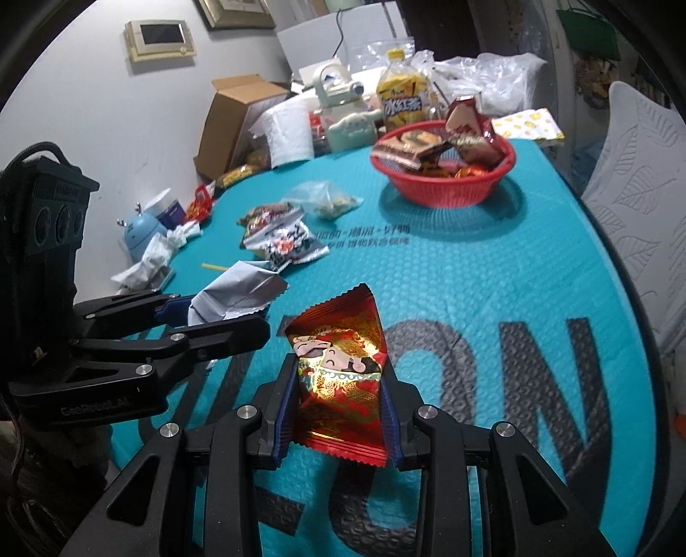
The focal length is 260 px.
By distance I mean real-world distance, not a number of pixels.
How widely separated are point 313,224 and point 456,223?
177 millimetres

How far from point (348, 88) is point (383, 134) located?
11.1 cm

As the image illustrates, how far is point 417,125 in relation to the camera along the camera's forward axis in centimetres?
31.3

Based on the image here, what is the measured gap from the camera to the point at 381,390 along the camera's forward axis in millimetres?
96

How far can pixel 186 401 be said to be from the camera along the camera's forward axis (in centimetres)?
20.8

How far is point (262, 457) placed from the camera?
0.064 meters

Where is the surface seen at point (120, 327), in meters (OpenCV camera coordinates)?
(-0.137, 0.022, 0.125)

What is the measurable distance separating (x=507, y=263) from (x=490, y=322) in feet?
0.219

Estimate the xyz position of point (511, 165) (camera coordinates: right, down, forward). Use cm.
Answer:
(18.1, -13.3, 20.8)

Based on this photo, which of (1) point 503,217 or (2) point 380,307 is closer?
(2) point 380,307

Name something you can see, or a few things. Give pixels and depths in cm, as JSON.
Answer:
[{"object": "red packet", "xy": [341, 364], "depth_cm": 11.0}]

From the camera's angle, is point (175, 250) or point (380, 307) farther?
point (175, 250)

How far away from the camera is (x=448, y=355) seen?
0.171 metres

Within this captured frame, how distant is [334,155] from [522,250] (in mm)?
359

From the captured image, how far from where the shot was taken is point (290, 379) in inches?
3.89

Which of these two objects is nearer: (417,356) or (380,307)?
(417,356)

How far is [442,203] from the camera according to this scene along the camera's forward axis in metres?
0.261

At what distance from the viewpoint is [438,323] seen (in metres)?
0.190
